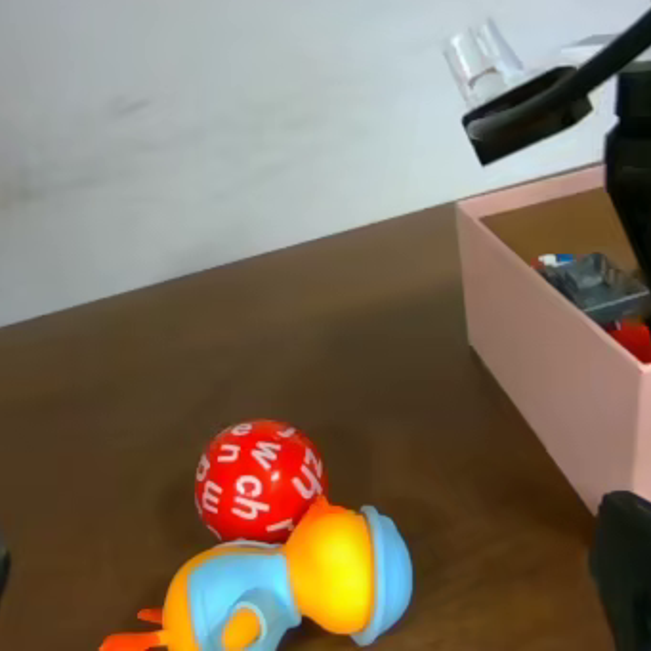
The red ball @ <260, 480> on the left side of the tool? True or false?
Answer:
true
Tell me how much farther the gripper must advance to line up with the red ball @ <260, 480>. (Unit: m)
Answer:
0.142
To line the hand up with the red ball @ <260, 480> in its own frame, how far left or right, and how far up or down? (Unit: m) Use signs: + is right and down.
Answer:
[-0.018, 0.116]
